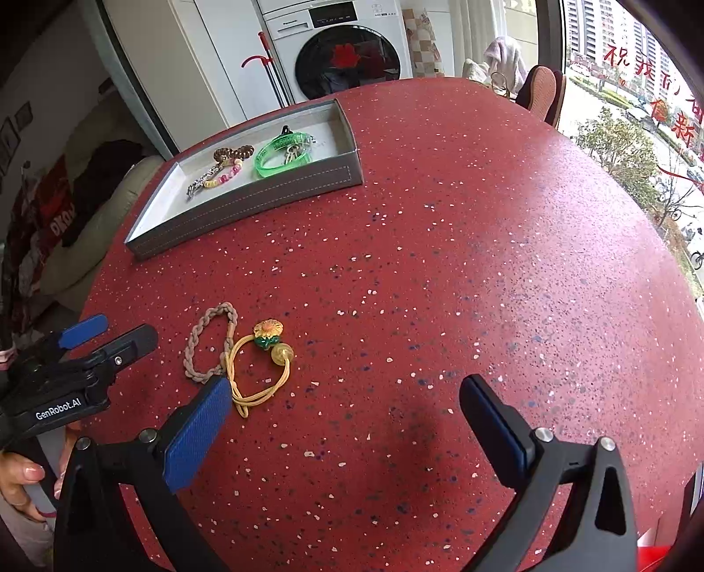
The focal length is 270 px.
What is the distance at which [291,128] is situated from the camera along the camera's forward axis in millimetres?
352

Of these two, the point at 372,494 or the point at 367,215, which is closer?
the point at 372,494

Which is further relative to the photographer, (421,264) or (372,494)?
(421,264)

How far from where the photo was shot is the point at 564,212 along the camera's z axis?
0.564 ft

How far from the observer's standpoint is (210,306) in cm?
20.0

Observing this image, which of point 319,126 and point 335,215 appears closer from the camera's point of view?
point 335,215

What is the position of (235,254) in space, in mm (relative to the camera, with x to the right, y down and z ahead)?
(-98, -41, 227)

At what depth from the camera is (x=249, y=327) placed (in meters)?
0.181

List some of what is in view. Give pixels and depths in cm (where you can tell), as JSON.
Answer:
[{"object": "yellow flower-bead tie", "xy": [263, 365]}, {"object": "speckled red tabletop", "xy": [440, 264], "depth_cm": 17.4}]

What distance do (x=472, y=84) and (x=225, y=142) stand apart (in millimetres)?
494

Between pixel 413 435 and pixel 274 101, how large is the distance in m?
1.463

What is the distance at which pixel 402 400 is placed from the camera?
0.135 m

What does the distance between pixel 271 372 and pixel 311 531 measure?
100 millimetres

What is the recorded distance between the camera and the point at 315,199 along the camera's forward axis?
0.242m

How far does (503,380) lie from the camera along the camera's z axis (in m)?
0.126

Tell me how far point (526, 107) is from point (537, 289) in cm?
81.3

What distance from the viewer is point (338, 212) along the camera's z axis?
224 mm

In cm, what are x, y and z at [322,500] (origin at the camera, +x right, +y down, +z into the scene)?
(-1.2, 10.5, 11.3)
